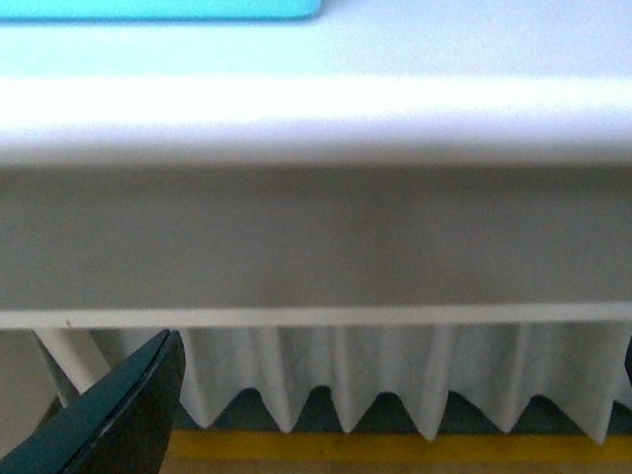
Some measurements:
Which is closer: the surface at (x=336, y=118), the surface at (x=31, y=441)?
A: the surface at (x=336, y=118)
B: the surface at (x=31, y=441)
B
Please give distance of the surface at (x=31, y=441) from the surface at (x=190, y=393).
A: 81.7 cm
B: 47.4 cm
A
Is the surface at (x=190, y=393) in front of the surface at (x=475, y=97), as seen from the camera?
A: No
B: Yes
A
How far does the surface at (x=112, y=14) lie from the point of view of this shot?
A: 36.0 cm
B: 24.4 cm
C: 53.2 cm
D: 16.5 cm
B
Tell me the distance from the viewpoint to the surface at (x=628, y=115).
A: 31.2 cm
B: 10.1 cm
C: 54.9 cm
D: 17.7 cm
D
Straight-line distance, the surface at (x=112, y=14) to the surface at (x=336, y=118)?
A: 48.3 cm
B: 25.1 cm
C: 93.0 cm
D: 13.0 cm
D
How far away does the surface at (x=147, y=463) sit from the point where this was shot?
A: 8.9 cm
B: 16.8 cm
C: 31.6 cm
D: 4.7 cm
A
Report the point-to-point distance between the surface at (x=475, y=97) and the surface at (x=628, y=115).
A: 2.3 cm
B: 1.6 cm
C: 3.5 cm
D: 5.2 cm
D
